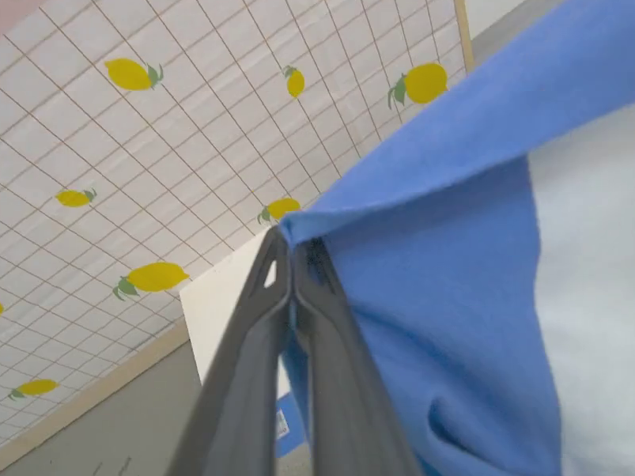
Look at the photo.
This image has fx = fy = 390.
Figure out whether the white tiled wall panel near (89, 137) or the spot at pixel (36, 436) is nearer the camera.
the white tiled wall panel near (89, 137)
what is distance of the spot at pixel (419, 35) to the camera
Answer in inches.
approx. 24.6 inches
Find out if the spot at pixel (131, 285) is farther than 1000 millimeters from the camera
no
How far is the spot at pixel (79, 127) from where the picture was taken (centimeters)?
approx. 47.2 centimeters
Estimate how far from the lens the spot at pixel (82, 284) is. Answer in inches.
approx. 24.6 inches
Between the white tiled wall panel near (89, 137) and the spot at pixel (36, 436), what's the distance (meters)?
approx. 0.745 meters
